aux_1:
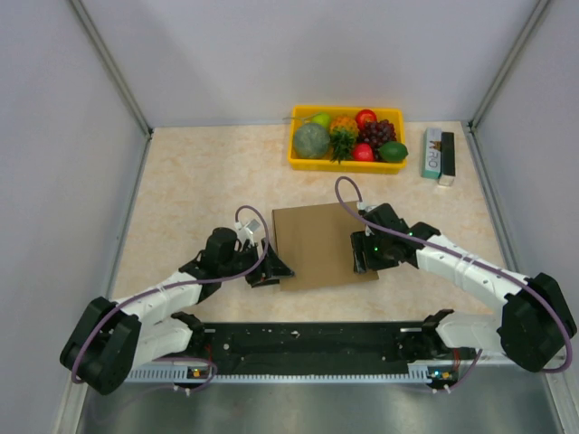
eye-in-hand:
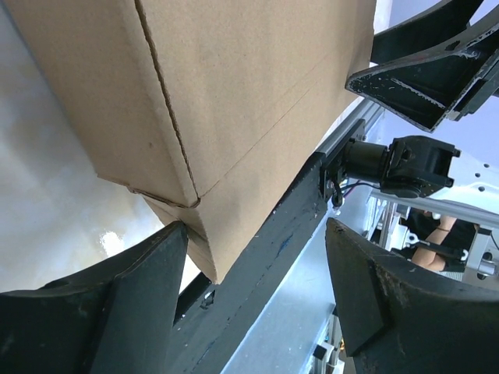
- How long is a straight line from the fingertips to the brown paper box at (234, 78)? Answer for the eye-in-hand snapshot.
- 6.9 centimetres in a straight line.
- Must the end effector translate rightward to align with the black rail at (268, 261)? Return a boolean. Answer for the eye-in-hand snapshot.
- True
